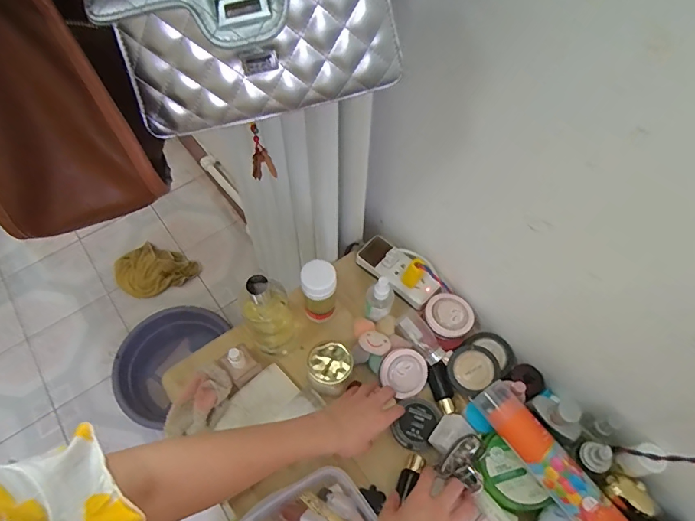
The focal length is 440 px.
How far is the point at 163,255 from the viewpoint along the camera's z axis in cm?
165.6

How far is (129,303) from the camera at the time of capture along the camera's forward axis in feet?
5.142

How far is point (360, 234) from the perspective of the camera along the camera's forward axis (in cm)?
79.1

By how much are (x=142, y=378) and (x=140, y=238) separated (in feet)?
2.743

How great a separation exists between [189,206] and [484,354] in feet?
5.162

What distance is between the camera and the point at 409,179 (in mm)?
706

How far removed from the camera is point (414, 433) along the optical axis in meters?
0.616

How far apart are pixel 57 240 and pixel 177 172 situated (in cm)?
60.7

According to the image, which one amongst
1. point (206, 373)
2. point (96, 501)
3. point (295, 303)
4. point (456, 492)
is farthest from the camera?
point (295, 303)

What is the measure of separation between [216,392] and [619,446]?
52.5 cm

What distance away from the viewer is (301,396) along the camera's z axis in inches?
24.32

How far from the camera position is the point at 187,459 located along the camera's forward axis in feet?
1.165

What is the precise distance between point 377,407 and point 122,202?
0.377m

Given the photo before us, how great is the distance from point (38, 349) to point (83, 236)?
0.531 m

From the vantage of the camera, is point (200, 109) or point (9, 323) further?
point (9, 323)

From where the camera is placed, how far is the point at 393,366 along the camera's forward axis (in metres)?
0.635

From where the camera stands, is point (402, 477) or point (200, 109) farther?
point (402, 477)

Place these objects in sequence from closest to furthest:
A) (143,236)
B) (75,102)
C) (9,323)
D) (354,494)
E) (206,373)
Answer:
(75,102) → (354,494) → (206,373) → (9,323) → (143,236)

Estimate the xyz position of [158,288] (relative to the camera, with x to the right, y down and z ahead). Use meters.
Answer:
(-0.716, 0.109, 1.629)

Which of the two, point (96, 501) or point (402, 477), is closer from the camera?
point (96, 501)

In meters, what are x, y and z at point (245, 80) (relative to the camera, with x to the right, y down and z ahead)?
(-0.080, -0.139, 0.351)

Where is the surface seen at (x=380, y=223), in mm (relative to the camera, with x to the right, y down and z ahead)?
(56, -64, 794)

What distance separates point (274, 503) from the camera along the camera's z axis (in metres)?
0.505
